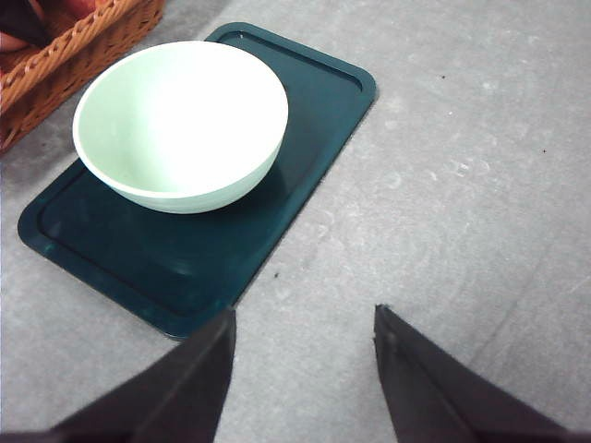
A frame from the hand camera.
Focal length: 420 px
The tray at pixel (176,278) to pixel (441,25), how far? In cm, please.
about 34.5 centimetres
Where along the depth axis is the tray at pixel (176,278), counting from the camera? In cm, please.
about 27.4 centimetres
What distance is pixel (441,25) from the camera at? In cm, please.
about 41.2 centimetres
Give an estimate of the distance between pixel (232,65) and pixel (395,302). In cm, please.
about 19.8 centimetres
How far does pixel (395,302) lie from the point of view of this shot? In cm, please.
about 27.3 centimetres
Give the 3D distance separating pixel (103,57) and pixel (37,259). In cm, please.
about 18.1 centimetres
